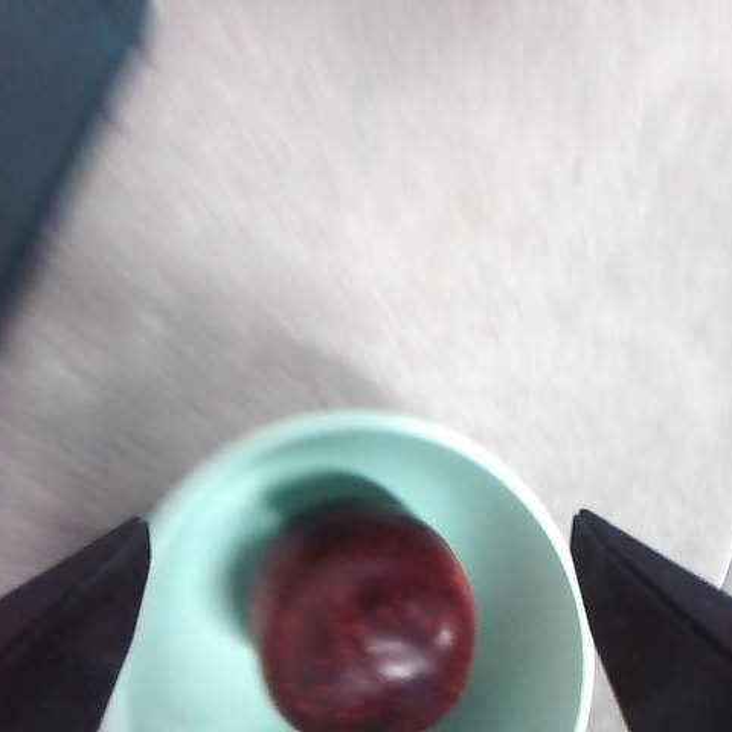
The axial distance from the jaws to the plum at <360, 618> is 3 cm.
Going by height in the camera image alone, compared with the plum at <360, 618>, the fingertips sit higher.
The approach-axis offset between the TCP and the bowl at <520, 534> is 6 cm.
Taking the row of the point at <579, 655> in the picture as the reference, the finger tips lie above it.
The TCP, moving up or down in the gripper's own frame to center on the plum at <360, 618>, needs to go 5 cm down.
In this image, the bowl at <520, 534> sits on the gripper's right.
